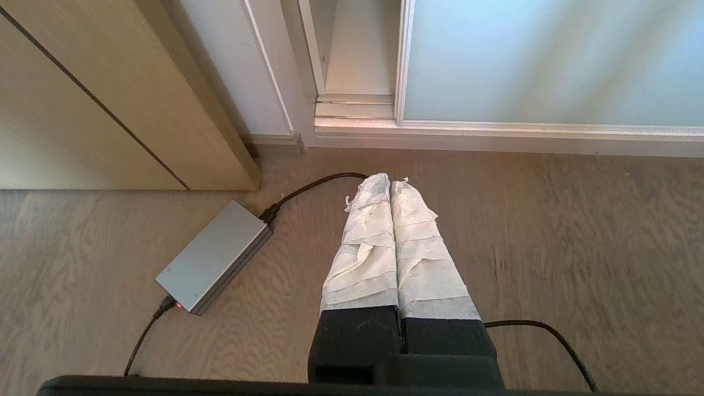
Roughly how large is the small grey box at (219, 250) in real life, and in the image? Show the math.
Actual size: about 20.6 cm
Edges: (175, 299), (253, 215)
Size in pixels = sqrt((253 - 175)^2 + (299 - 215)^2) = 115 px
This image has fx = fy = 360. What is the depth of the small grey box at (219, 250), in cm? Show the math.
Depth = focal length * actual size / size in pixels = 360 * 20.6 / 115 = 64.5 cm
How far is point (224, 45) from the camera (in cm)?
56.2
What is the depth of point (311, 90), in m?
0.756
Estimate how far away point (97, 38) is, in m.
0.414
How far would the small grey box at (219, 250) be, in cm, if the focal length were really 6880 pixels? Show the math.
Depth = focal length * actual size / size in pixels = 6880 * 20.6 / 115 = 1232.4 cm
